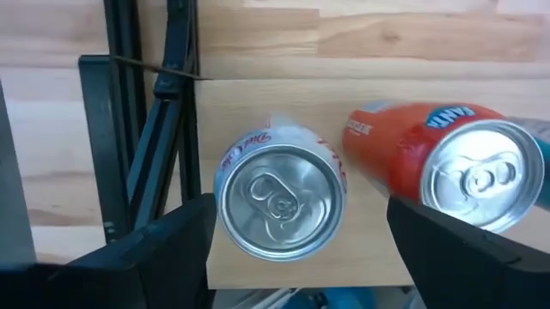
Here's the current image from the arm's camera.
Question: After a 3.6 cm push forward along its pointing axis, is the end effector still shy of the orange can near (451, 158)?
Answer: no

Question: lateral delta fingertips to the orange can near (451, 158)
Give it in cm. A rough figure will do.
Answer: right by 6

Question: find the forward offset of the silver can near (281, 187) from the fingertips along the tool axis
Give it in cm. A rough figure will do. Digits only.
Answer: 1

